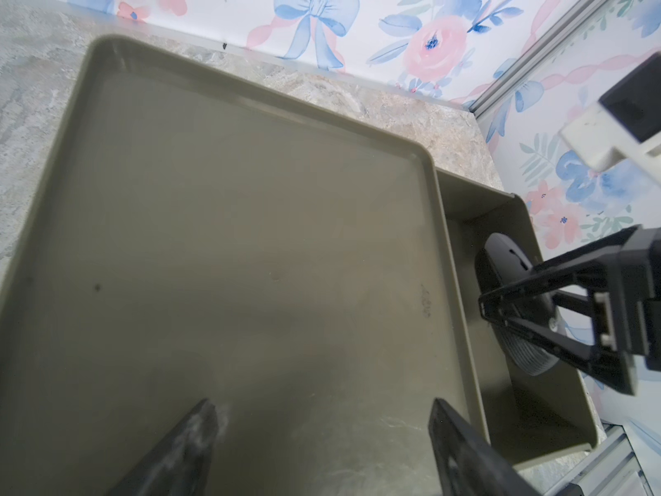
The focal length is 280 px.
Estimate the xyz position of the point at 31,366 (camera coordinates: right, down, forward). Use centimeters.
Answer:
(-9.4, 3.5, 8.4)

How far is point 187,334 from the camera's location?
0.346 feet

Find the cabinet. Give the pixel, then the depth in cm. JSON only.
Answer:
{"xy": [233, 257], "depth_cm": 12.3}

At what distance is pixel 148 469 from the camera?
62 millimetres

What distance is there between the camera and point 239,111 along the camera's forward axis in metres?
0.15

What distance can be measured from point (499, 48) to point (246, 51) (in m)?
0.53

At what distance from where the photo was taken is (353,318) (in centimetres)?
13.9

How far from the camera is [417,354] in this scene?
14.8 centimetres

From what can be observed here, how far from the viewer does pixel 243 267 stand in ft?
0.41

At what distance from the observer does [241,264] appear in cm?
12.4

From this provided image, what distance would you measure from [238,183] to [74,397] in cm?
9.7

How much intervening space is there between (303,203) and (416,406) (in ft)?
0.37

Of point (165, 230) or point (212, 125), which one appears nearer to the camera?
point (165, 230)

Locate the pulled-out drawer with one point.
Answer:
[534, 408]

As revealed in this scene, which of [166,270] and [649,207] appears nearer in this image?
[166,270]

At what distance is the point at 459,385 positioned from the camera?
0.502 ft

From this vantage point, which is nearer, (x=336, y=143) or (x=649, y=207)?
(x=336, y=143)

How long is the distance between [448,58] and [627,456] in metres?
0.80

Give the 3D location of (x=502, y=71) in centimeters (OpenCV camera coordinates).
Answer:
(40.3, -38.8, 66.7)
